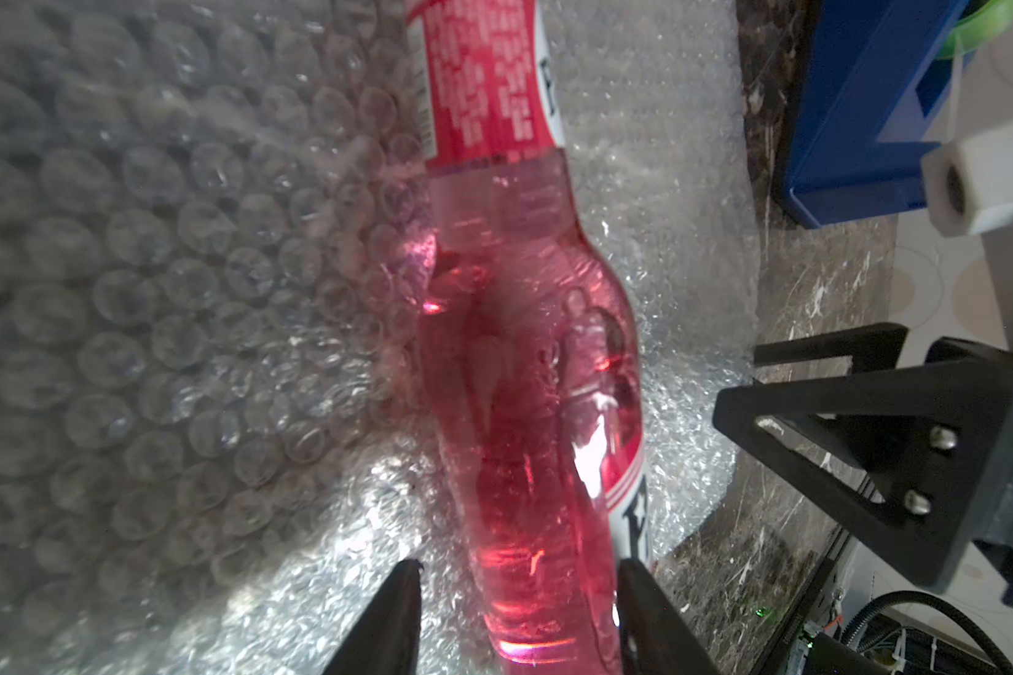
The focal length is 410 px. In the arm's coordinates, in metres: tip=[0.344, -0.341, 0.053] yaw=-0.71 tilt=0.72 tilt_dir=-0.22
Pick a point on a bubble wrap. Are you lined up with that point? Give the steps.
Bubble wrap: pixel (186, 470)
Spot straight below the gripper: (515, 581)
Gap right in the image ≈ -0.058 m
Gap up in the image ≈ 0.027 m
Image right, in the arm's axes = (cos(yaw), sin(yaw)) = (cos(-0.71), sin(-0.71)) = (0.758, -0.652)
Image up, in the arm's axes = (-sin(yaw), cos(yaw)) = (0.652, 0.758)
Move = gap right * image right + gap up * image up = -0.058 * (0.758, -0.652) + 0.027 * (0.652, 0.758) = (-0.026, 0.058) m
Target = tip + move = (0.344, -0.341) + (-0.026, 0.058) = (0.318, -0.283) m
Distance to move = sqrt((-0.026)^2 + 0.058^2) = 0.064 m
Lined up (within 0.02 m)? 0.064 >= 0.02, so no
